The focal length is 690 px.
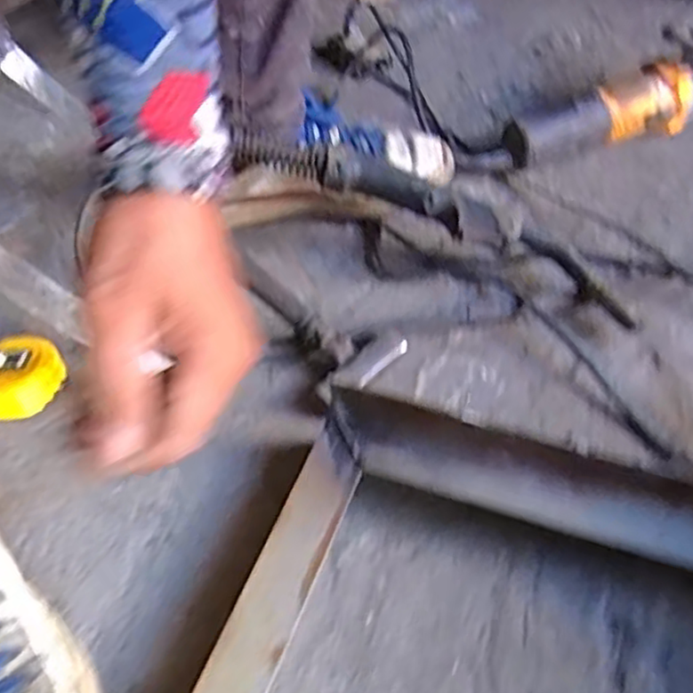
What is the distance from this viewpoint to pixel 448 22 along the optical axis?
100.6 centimetres

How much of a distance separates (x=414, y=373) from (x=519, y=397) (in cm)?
8.8

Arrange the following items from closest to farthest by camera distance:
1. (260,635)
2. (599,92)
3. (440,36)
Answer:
(260,635)
(599,92)
(440,36)

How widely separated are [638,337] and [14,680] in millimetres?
487

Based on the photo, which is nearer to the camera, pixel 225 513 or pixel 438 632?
pixel 438 632

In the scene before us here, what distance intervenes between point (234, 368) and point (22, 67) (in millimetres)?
457

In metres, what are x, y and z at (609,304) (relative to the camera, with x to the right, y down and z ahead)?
(0.219, -0.035, 0.556)

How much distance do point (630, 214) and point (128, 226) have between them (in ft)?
1.764

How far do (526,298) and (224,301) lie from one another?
1.142ft

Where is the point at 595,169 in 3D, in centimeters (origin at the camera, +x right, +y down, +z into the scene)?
(27.2, -19.3, 72.7)

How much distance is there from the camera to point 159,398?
0.930 feet

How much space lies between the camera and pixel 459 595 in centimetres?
43.4

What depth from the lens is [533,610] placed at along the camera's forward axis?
16.61 inches

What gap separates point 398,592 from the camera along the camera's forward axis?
0.435 meters

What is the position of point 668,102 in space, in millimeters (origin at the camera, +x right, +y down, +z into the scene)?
(350, -265, 717)

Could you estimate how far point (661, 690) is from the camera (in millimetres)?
379

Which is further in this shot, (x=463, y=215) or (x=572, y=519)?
(x=463, y=215)

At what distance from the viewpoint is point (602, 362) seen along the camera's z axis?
1.751 feet

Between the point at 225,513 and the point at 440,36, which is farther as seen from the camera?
the point at 440,36

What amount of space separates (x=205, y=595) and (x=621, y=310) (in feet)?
1.245

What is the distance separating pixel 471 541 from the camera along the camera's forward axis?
0.456m

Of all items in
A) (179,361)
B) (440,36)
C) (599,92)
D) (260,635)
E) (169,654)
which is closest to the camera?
(179,361)

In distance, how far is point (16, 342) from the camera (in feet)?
1.826
